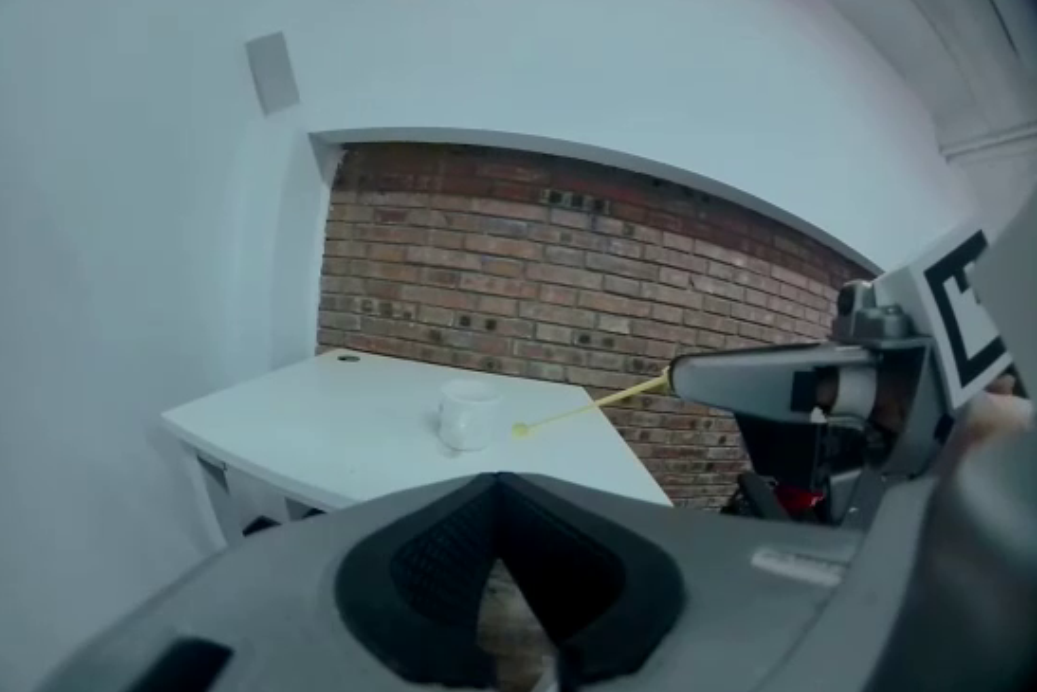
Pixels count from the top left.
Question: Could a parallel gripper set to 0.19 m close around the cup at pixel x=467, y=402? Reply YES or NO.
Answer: YES

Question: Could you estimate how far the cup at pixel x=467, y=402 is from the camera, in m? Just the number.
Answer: 0.399

